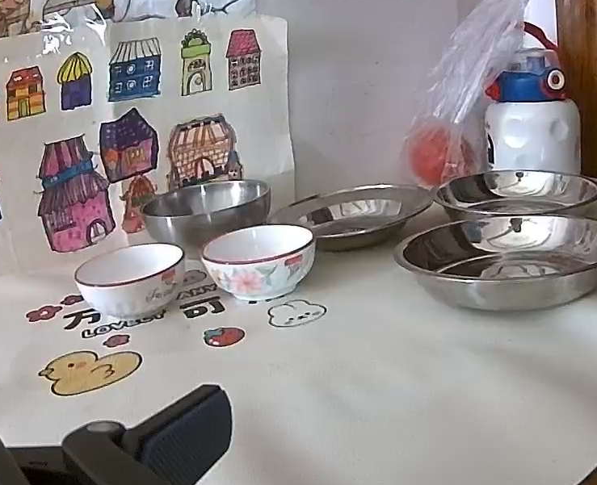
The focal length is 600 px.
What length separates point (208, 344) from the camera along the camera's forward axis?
38.5cm

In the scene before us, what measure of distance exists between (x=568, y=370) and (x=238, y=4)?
0.492 metres

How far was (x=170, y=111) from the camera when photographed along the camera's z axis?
60.2cm

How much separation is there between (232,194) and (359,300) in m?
0.223

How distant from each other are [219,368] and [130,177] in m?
0.313

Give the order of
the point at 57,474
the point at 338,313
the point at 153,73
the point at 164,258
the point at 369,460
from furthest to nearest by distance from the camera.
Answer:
1. the point at 153,73
2. the point at 164,258
3. the point at 338,313
4. the point at 369,460
5. the point at 57,474

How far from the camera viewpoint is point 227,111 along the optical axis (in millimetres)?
625

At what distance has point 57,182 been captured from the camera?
0.576 m

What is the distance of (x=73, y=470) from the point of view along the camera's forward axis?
80mm

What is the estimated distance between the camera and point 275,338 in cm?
38.0

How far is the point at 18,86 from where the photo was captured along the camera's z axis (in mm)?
536

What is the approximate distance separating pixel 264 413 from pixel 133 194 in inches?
14.50

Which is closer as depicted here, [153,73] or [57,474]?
[57,474]

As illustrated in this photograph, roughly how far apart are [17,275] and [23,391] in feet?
0.822

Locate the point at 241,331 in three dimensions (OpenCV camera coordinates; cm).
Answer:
(-3.9, 5.9, 39.7)

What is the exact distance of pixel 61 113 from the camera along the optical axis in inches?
22.04

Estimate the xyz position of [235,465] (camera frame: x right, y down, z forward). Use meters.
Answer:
(-0.032, 0.102, 0.263)

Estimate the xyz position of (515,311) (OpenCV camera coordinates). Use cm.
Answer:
(13.8, 4.5, 36.3)

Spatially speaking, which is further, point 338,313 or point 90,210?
point 90,210

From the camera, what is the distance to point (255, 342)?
15.00 inches

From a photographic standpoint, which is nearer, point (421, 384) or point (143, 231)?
point (421, 384)

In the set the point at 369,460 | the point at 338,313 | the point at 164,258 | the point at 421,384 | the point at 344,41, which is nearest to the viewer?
the point at 369,460

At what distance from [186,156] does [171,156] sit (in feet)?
0.052
